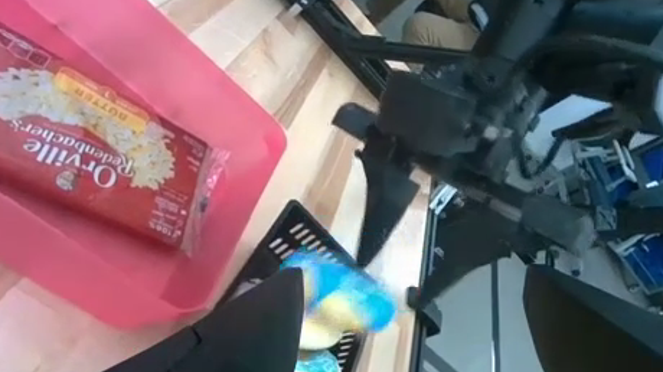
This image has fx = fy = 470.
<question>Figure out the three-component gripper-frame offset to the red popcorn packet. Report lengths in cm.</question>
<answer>21.8 centimeters to the left, 0.5 centimeters up and 18.0 centimeters forward, gripper frame.</answer>
